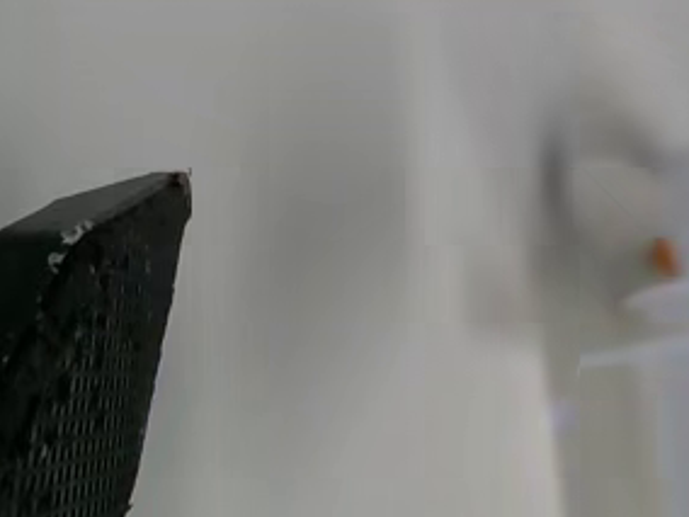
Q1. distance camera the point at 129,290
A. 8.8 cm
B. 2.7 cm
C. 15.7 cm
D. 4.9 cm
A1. A. 8.8 cm

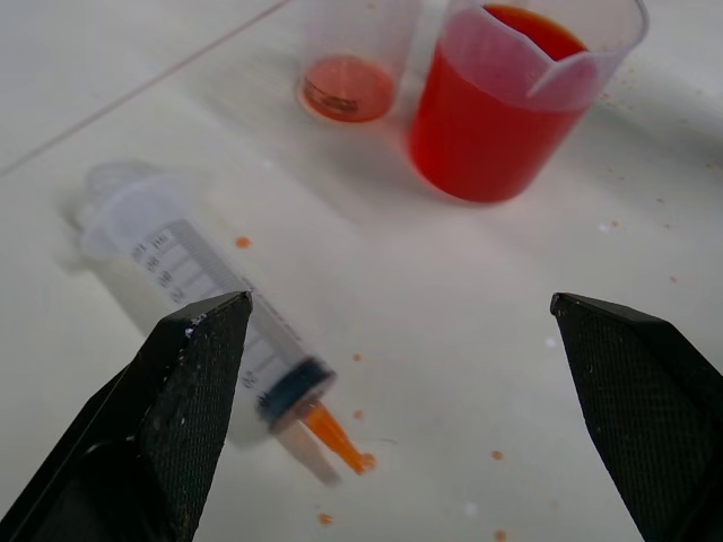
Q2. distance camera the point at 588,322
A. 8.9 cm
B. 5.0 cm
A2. A. 8.9 cm

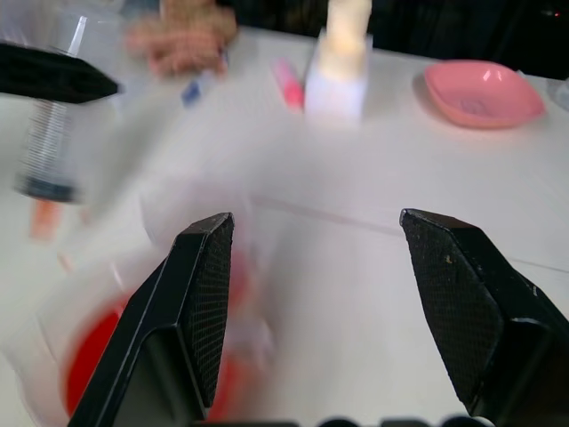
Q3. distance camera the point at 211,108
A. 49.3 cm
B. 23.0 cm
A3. A. 49.3 cm

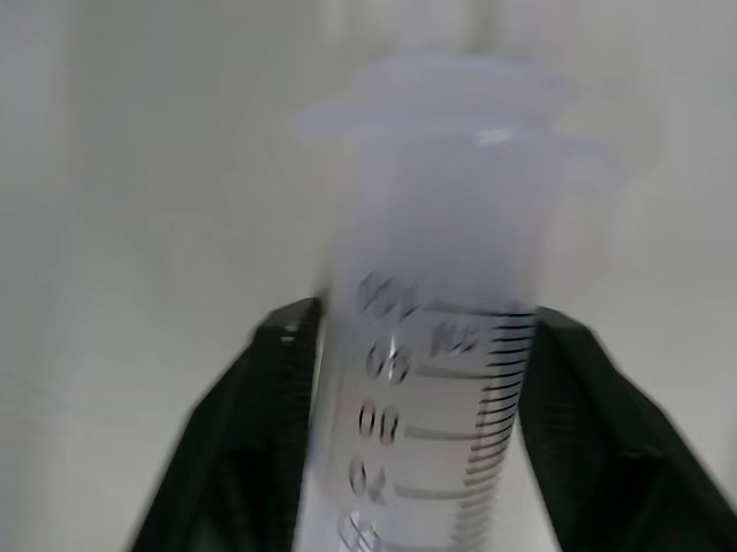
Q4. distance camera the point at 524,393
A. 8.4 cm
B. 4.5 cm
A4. A. 8.4 cm

